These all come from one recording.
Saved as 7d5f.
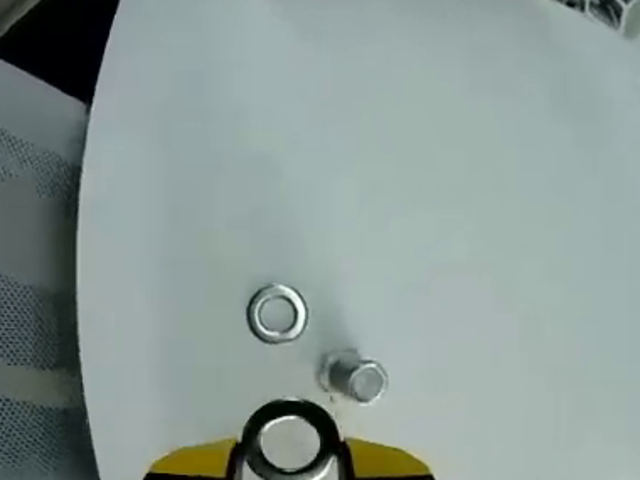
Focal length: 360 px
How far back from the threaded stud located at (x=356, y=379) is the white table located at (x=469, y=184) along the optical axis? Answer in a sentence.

The offset in depth of the white table located at (x=469, y=184) relative to the threaded stud located at (x=356, y=379) is 0.114 m.

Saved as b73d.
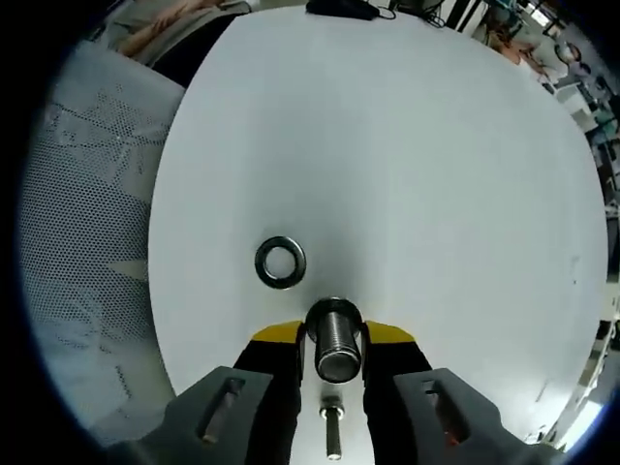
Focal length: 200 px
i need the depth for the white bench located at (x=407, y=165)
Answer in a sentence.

Along the camera's viewing axis, the white bench located at (x=407, y=165) is 0.149 m out.

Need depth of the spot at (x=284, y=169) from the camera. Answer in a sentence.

The picture puts the spot at (x=284, y=169) at a depth of 0.148 m.

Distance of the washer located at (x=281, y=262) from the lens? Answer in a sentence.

The washer located at (x=281, y=262) appears at a camera distance of 0.141 m.

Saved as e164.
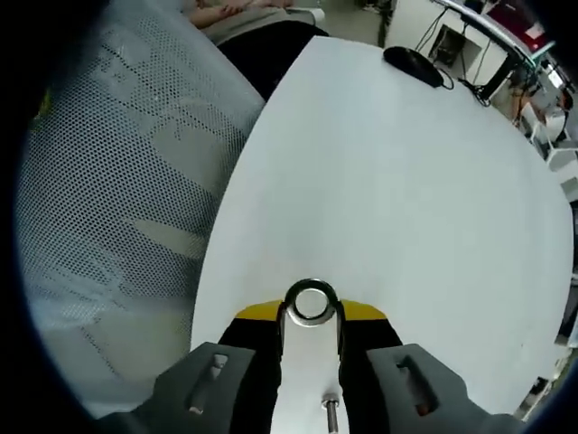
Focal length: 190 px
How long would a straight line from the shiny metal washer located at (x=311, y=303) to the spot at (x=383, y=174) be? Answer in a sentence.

The spot at (x=383, y=174) lies at a distance from the shiny metal washer located at (x=311, y=303) of about 0.150 m.

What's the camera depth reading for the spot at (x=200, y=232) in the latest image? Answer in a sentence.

Measured from the camera, the spot at (x=200, y=232) in the latest image is 0.206 m away.

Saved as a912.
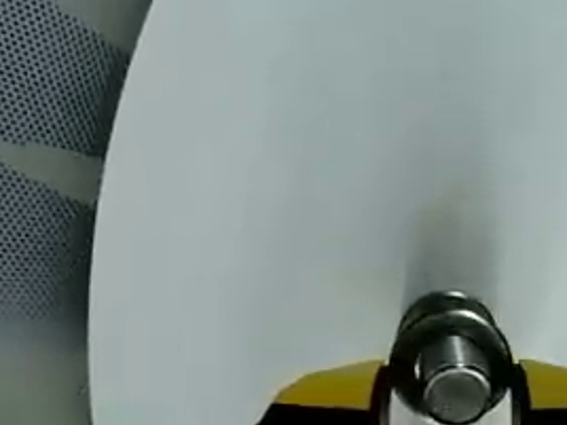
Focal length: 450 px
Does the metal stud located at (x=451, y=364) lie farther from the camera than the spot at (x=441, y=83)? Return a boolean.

false

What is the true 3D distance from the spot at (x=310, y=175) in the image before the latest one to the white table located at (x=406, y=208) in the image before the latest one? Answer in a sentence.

The 3D distance between the spot at (x=310, y=175) in the image before the latest one and the white table located at (x=406, y=208) in the image before the latest one comes to 0.108 m.

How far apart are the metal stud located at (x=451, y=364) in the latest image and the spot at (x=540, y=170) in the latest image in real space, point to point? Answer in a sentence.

The Euclidean distance from the metal stud located at (x=451, y=364) in the latest image to the spot at (x=540, y=170) in the latest image measures 0.093 m.

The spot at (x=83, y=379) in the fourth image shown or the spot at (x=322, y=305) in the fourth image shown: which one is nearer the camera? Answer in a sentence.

Looking at the spot at (x=83, y=379) in the fourth image shown and the spot at (x=322, y=305) in the fourth image shown, the camera sits closer to the spot at (x=322, y=305) in the fourth image shown.

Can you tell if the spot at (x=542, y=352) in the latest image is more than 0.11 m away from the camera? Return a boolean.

true

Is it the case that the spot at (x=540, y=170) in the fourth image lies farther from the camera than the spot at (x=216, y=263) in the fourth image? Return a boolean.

false

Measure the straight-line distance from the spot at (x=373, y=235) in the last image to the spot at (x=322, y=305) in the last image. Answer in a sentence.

A straight line from the spot at (x=373, y=235) in the last image to the spot at (x=322, y=305) in the last image would be 0.036 m long.

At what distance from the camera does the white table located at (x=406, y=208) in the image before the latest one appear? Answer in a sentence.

The depth of the white table located at (x=406, y=208) in the image before the latest one is 0.180 m.

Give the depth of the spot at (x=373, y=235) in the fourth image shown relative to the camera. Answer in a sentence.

Looking through the camera, the spot at (x=373, y=235) in the fourth image shown is about 0.172 m away.

